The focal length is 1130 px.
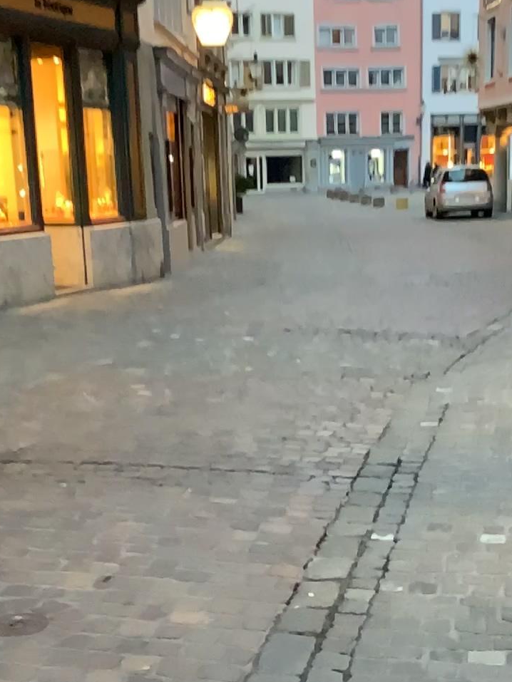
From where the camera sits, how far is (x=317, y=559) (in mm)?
3749

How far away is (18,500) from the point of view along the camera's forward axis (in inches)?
174

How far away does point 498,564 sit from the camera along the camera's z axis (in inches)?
142

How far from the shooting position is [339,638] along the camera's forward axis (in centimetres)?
311

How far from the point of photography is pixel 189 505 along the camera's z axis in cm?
432

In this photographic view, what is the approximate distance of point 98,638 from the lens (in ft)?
10.2

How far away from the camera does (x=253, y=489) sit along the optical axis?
4.53m
